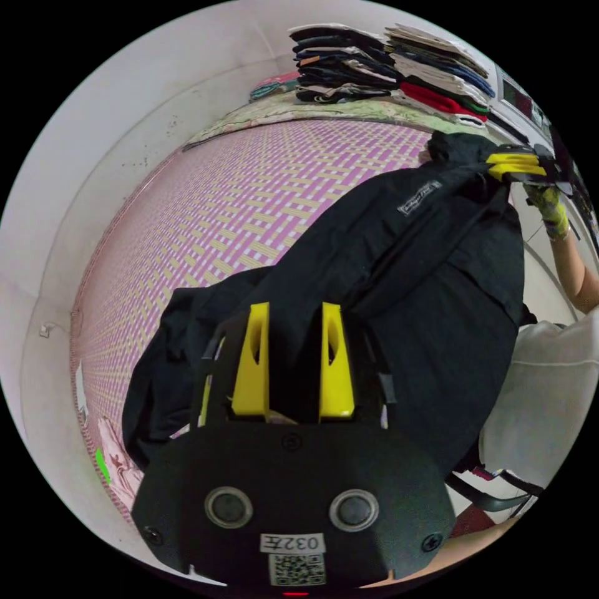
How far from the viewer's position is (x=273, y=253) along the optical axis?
25.5cm

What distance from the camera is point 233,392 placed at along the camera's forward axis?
0.07 metres

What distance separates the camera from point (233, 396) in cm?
6.4

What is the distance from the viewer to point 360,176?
0.26 meters

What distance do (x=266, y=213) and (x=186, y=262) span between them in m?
0.19

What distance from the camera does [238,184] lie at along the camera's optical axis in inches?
14.31

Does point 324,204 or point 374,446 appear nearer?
point 374,446

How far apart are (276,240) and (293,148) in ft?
1.14

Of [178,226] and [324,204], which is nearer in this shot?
[324,204]

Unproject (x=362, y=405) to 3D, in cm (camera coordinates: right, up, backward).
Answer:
(2.5, -4.0, -6.2)

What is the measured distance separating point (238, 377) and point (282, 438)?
0.114 ft

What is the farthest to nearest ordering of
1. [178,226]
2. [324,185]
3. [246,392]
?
[178,226] → [324,185] → [246,392]

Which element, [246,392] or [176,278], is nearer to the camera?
[246,392]

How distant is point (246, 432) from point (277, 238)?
10.24 inches

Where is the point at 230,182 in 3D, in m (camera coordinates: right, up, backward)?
(-0.188, 0.331, -0.380)

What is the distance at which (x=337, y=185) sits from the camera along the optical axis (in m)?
0.27

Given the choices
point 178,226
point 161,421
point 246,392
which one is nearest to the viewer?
point 246,392

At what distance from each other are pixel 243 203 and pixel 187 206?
24.8 cm

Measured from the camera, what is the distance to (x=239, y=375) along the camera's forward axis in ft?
0.23

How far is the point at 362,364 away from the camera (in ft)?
0.26

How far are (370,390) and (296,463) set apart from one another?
1.71 inches

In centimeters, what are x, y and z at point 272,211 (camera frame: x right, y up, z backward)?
(-5.1, 17.1, -28.8)

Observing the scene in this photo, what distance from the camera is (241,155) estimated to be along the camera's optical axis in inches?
17.35
